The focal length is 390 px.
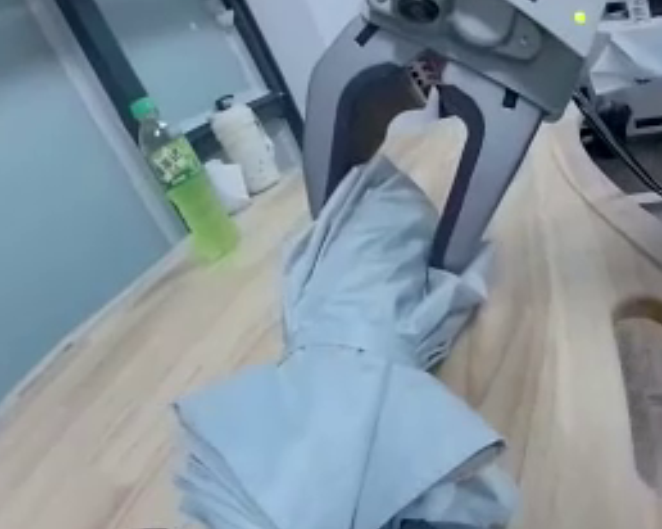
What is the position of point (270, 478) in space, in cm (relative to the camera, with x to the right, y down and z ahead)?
(-1.7, 6.2, 10.0)

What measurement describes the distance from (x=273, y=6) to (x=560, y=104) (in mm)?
1793

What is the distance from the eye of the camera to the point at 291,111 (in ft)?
5.835

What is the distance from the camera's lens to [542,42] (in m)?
0.148

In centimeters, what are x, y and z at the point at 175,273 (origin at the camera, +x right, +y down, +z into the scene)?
(-24.6, 1.0, 58.4)

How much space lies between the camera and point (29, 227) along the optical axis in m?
0.794

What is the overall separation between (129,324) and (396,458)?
0.475m

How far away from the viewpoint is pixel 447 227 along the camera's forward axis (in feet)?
0.627

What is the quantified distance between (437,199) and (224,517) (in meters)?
0.394

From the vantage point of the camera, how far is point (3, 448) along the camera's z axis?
317 millimetres

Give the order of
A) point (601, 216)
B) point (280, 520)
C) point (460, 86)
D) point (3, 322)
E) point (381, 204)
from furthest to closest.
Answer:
point (3, 322) → point (601, 216) → point (381, 204) → point (460, 86) → point (280, 520)

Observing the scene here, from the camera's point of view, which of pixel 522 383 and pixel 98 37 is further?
pixel 98 37

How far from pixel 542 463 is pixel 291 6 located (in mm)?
1859

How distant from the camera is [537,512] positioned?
0.124 m

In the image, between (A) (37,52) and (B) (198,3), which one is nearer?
(A) (37,52)

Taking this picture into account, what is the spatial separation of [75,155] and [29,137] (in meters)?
0.136

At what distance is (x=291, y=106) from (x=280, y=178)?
41.28 inches

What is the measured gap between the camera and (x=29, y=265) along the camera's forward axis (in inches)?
30.73

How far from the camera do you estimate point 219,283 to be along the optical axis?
46.1 centimetres

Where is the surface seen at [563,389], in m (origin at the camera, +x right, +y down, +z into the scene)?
(0.113, 0.056, 0.167)

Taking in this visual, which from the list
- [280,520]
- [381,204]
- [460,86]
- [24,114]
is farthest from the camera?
[24,114]

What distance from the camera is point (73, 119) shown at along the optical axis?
3.065 ft

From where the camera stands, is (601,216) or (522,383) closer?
(522,383)
